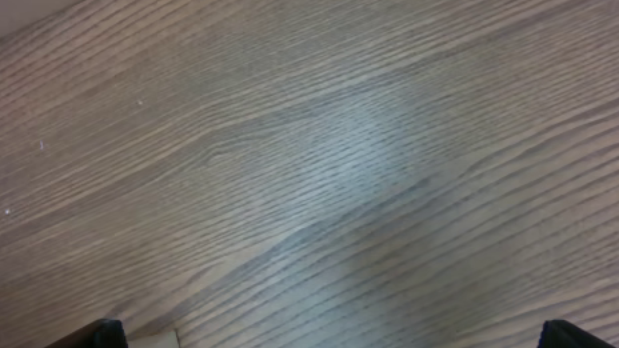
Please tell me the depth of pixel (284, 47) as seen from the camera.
About 14.0 in.
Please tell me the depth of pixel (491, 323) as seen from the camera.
About 12.5 in.
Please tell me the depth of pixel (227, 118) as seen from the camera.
About 14.1 in.
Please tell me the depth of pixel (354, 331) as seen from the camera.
About 13.1 in.
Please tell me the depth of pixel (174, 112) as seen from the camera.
About 14.3 in.
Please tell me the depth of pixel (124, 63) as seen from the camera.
About 14.7 in.
